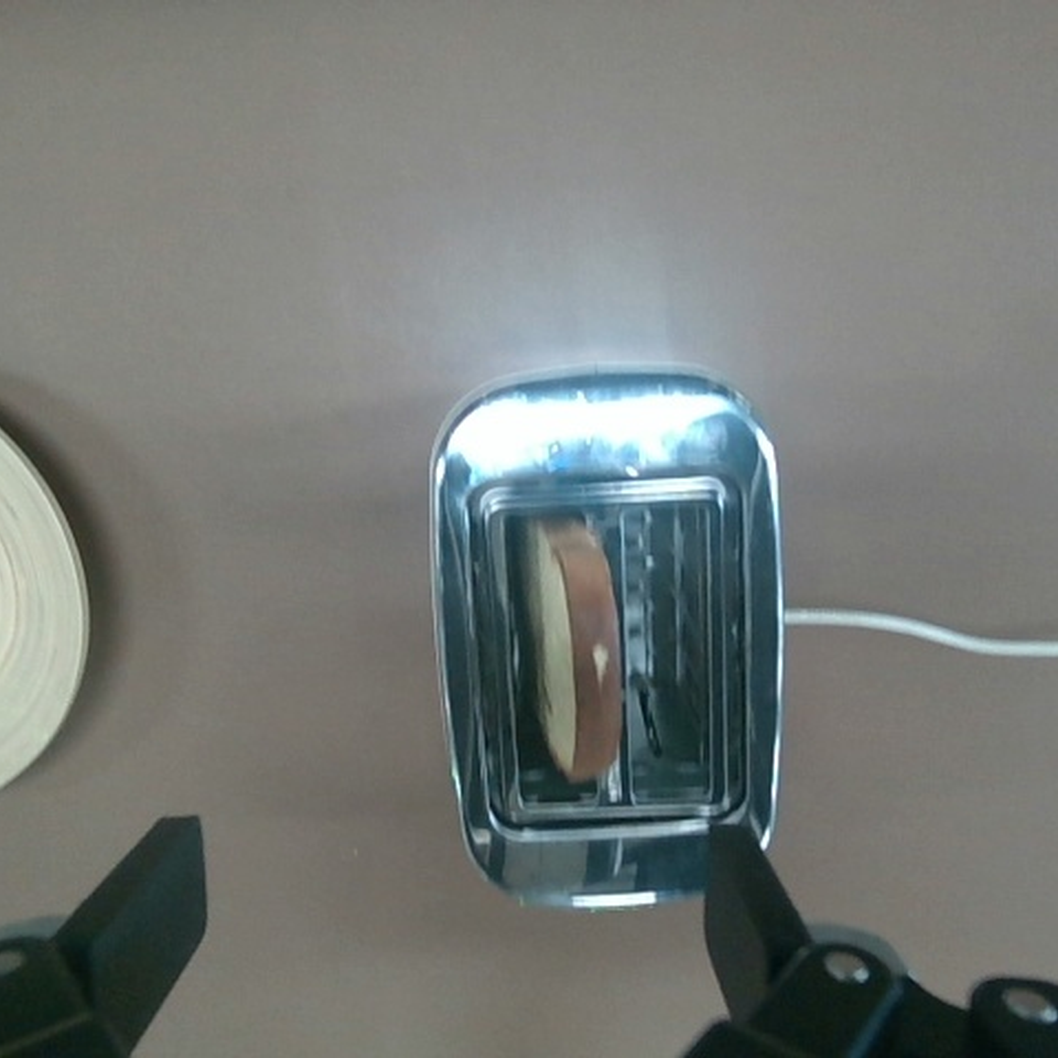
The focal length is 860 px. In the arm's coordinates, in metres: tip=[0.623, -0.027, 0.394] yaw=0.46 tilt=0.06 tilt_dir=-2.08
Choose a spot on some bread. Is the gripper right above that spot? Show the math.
Bread: at (576, 655)
Where the gripper would land: (515, 594)
Offset right in the image ≈ 0.025 m
Offset up in the image ≈ -0.012 m
Image right, in the arm's axes = (cos(yaw), sin(yaw)) = (cos(0.46), sin(0.46)) = (0.896, 0.444)
Image up, in the arm's axes = (-sin(yaw), cos(yaw)) = (-0.444, 0.896)
Move = offset right × image right + offset up × image up = 0.025 × (0.896, 0.444) + (-0.012) × (-0.444, 0.896) = (0.028, 0.000) m
New position = tip + move = (0.623, -0.027) + (0.028, 0.000) = (0.651, -0.027) m
Length of the move = √(0.028² + 0.000²) = 0.028 m
Lined up (within 0.02 m)? 0.028 ≥ 0.02, so no
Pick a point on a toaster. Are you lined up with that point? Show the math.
Toaster: at (571, 856)
Where the gripper would land: (515, 594)
Offset right in the image ≈ 0.024 m
Offset up in the image ≈ -0.123 m
Image right, in the arm's axes = (cos(yaw), sin(yaw)) = (cos(0.46), sin(0.46)) = (0.896, 0.444)
Image up, in the arm's axes = (-sin(yaw), cos(yaw)) = (-0.444, 0.896)
Move = offset right × image right + offset up × image up = 0.024 × (0.896, 0.444) + (-0.123) × (-0.444, 0.896) = (0.076, -0.100) m
New position = tip + move = (0.623, -0.027) + (0.076, -0.100) = (0.699, -0.127) m
Length of the move = √(0.076² + (-0.100)²) = 0.126 m
Lined up (within 0.02 m)? 0.126 ≥ 0.02, so no
